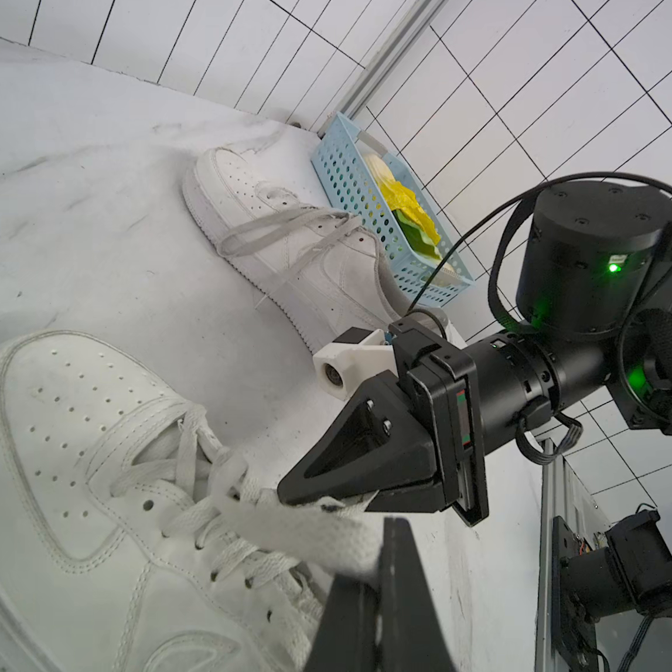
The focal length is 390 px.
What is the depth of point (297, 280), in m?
0.35
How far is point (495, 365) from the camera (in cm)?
19.6
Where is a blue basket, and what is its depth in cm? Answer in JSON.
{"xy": [342, 170], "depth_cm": 58.2}
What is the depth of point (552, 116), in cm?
62.2
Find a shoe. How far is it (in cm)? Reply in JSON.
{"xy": [303, 251], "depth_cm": 34.6}
